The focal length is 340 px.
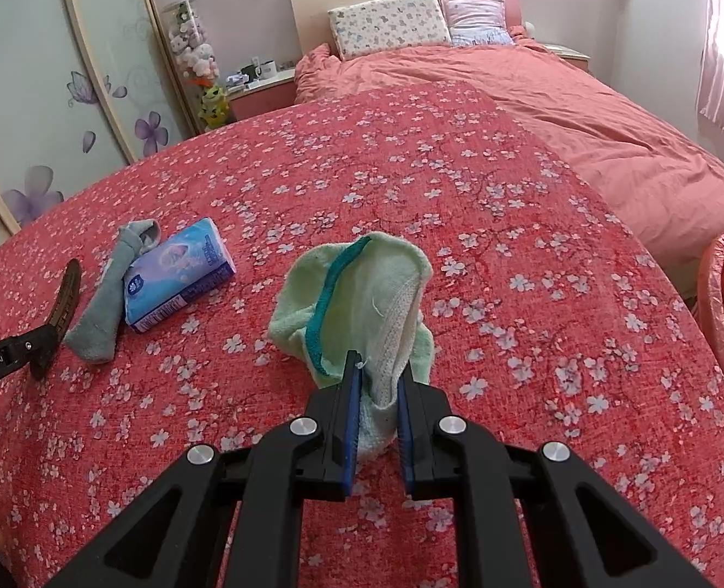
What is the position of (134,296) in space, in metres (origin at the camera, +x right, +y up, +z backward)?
(-0.133, -0.003, -0.164)

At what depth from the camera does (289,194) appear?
231mm

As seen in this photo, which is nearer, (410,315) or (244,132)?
(410,315)

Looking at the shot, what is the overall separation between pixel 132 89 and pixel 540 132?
1832 mm

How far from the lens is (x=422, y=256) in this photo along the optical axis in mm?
101

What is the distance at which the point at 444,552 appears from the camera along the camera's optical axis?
0.085 m

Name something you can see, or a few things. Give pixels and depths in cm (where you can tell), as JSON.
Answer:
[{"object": "pale green sock", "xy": [362, 305], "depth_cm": 11.2}, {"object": "pink duvet", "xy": [571, 115], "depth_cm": 79.3}, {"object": "comb", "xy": [63, 305]}]

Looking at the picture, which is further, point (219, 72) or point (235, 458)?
point (219, 72)

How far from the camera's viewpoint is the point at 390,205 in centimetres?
20.2

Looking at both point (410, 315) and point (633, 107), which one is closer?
point (410, 315)

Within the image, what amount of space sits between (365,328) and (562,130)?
3.128 feet

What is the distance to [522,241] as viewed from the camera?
0.544 feet

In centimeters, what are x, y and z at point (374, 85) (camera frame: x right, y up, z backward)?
(3.6, 78.9, -110.7)

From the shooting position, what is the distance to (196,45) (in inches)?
54.07

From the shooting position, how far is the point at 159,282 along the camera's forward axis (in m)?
0.165

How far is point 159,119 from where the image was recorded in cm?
147.5

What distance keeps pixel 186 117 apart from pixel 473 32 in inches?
73.48

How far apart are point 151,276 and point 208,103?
2025 millimetres
